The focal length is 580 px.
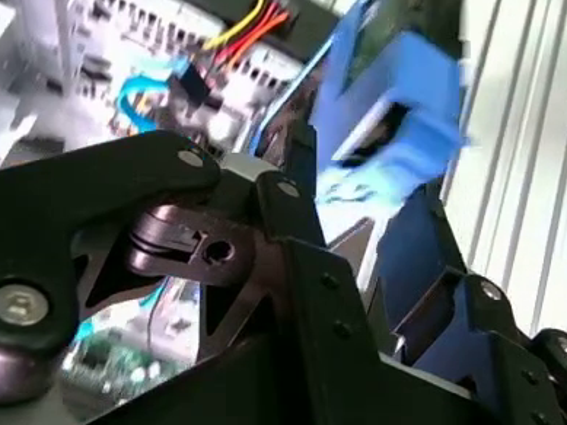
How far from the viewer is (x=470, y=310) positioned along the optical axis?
113 mm

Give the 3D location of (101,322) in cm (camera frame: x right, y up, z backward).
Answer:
(-11.9, -7.2, -38.2)

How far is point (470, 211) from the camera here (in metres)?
0.510

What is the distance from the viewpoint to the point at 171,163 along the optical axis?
4.24 inches

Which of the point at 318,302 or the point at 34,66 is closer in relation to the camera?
the point at 318,302

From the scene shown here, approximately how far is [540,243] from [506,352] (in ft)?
1.554

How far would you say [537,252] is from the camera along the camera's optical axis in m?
0.521

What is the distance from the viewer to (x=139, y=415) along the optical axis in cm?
6.5

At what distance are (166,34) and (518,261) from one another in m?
0.369

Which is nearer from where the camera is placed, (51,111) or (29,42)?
(29,42)

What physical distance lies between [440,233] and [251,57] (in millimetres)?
182

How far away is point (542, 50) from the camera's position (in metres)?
0.588

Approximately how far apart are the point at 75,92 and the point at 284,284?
0.370 metres

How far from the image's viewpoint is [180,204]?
0.104 m

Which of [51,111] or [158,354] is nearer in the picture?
[158,354]

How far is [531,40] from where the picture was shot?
0.587 m

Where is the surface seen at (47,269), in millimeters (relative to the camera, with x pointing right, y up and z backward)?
(-30, -7, -74)

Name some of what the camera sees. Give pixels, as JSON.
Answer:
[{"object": "disk", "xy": [397, 101]}]
